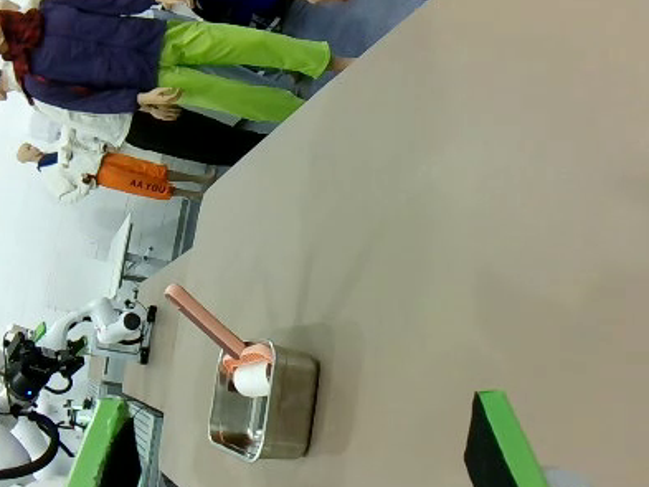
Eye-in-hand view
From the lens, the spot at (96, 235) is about 463.7 centimeters away.
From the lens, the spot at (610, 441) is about 29.0 centimeters away.
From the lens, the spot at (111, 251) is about 452.1 centimeters away.
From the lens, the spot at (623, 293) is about 30.9 centimeters away.
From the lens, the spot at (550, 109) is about 39.6 centimeters away.
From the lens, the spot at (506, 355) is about 38.2 centimeters away.
